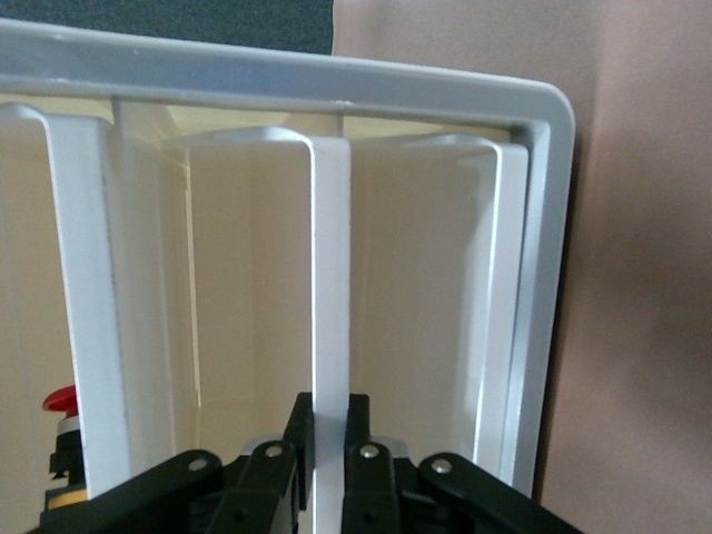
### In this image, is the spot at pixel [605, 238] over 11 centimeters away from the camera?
yes

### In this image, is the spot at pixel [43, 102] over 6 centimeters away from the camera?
yes

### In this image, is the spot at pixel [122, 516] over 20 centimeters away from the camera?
no

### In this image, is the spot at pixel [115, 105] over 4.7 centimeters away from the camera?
yes

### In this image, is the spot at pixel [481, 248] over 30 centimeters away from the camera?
no

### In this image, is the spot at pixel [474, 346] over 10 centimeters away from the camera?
yes

